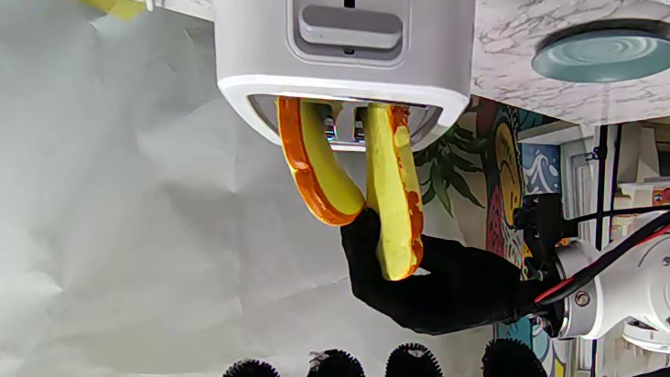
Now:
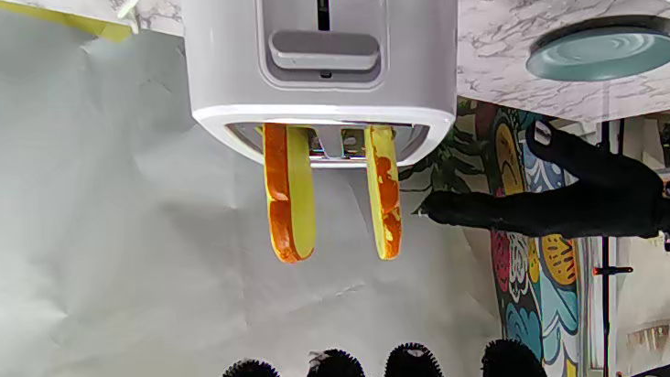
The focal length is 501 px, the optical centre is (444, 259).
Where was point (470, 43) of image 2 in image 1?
[478, 38]
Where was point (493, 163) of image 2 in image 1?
[492, 161]
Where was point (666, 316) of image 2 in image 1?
hidden
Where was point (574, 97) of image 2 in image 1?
[575, 99]
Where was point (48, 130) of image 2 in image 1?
[52, 103]
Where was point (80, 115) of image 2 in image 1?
[85, 91]
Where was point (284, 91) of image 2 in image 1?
[309, 64]
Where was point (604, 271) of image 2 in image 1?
hidden
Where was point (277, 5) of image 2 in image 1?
out of view
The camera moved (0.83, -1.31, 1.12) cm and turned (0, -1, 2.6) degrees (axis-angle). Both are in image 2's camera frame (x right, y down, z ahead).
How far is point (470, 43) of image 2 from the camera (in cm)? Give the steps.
Match in image 1: (478, 38)
Lens distortion: small
Without the rotation = (478, 38) rotated by (0, 1, -2.6) degrees = (477, 36)
Parallax in x = 477 - 470 = 7 px, too small to triangulate
Depth ≈ 61.2 cm
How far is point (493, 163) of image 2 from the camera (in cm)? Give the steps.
Match in image 1: (492, 161)
Lens distortion: small
Without the rotation = (492, 161) rotated by (0, 1, -2.6) degrees = (496, 159)
Parallax in y = 159 - 163 = -4 px, too small to triangulate
Depth ≈ 128.6 cm
